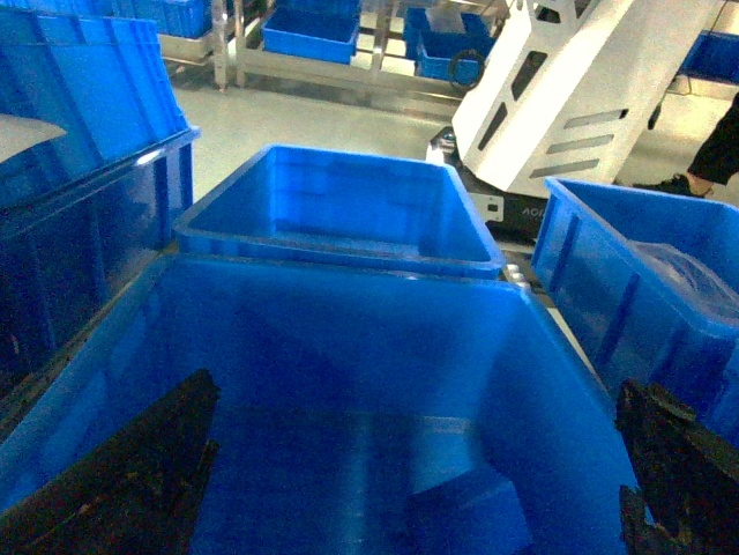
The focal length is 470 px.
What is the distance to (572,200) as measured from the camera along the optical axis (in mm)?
701

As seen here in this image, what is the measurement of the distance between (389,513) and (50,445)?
254 millimetres

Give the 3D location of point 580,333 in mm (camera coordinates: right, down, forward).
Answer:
(282, 64, 659)

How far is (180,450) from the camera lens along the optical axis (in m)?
0.084

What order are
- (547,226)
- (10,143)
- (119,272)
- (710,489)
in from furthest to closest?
(547,226) > (119,272) > (10,143) > (710,489)

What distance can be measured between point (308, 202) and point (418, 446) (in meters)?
0.515

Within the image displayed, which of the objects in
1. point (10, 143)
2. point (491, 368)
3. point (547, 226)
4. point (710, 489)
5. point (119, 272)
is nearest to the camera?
point (710, 489)

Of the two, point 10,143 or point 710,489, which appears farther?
point 10,143

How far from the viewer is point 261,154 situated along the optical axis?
73.6cm

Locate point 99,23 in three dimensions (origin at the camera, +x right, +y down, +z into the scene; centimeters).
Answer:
(-33.1, -31.3, 54.6)

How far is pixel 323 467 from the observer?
409 mm

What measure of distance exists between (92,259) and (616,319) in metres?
0.612

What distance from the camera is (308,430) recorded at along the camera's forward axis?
44.1cm

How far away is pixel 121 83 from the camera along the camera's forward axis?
586mm

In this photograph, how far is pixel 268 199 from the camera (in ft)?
2.588

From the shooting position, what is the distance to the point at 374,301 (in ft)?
1.343

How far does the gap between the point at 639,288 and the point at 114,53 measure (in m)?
0.684

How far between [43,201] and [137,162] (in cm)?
16.8

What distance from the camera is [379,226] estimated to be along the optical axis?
843 mm

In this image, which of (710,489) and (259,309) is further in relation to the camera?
(259,309)

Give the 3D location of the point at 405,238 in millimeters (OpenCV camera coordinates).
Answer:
(45, -91, 853)

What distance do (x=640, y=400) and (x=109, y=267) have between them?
2.046 ft

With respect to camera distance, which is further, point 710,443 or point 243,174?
point 243,174
